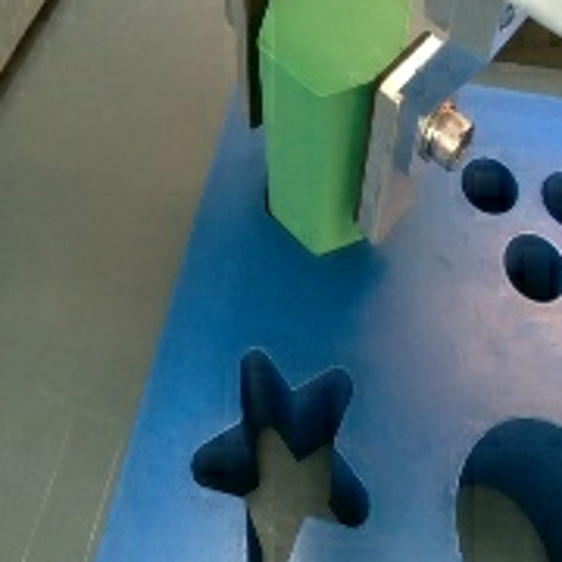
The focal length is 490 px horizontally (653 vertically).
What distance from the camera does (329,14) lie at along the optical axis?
12.3cm

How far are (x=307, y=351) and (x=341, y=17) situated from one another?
0.224 ft

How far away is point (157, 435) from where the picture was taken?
0.436 feet

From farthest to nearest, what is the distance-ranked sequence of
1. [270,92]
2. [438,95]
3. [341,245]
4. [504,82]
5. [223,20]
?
[223,20], [504,82], [341,245], [270,92], [438,95]

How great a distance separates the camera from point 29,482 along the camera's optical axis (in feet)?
0.584

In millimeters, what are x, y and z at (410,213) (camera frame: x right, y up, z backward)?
(42, 16, -157)

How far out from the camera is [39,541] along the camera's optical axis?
0.557 feet

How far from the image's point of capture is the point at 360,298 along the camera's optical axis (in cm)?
14.6

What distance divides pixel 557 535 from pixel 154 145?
20.5 cm

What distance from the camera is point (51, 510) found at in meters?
0.174

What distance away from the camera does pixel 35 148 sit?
24.5cm

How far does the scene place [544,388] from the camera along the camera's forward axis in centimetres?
13.1

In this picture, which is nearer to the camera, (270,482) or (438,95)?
(438,95)

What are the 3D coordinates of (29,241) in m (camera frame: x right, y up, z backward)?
(-0.113, 0.013, -0.221)

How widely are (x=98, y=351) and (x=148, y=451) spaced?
77 mm

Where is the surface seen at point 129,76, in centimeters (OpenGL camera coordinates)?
(-8.2, 8.3, -26.2)

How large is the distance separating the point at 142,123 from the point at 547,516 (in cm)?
21.5

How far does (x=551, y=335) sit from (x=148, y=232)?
16.1 cm

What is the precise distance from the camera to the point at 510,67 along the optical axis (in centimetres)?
25.2

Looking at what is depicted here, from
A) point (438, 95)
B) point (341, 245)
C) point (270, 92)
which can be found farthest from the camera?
point (341, 245)

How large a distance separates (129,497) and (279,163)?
0.259ft

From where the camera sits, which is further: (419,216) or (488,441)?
(419,216)
